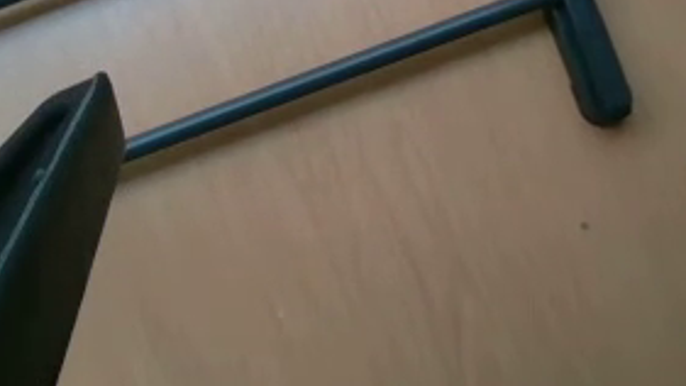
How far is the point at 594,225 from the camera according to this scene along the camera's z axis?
27.06 inches

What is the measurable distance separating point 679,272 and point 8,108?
0.597m

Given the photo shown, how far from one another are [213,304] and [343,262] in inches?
4.57

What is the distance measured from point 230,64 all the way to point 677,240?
416mm

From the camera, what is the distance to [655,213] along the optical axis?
2.251ft

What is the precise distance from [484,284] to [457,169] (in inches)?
3.99

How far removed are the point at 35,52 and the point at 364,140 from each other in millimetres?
296

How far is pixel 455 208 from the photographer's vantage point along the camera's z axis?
2.257ft

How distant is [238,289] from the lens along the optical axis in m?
0.692

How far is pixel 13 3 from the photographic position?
677 mm

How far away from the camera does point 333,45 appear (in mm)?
684

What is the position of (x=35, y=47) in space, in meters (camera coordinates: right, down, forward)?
(-0.266, -0.127, 0.688)

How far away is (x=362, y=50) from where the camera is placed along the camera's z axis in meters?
0.684

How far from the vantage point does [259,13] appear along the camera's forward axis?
0.684 meters

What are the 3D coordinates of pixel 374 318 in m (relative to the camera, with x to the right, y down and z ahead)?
(0.028, 0.106, 0.692)

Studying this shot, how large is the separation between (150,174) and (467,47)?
0.968 ft

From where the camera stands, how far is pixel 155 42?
686 millimetres

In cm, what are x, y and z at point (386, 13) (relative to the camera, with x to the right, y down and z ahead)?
(3.9, -15.7, 68.3)
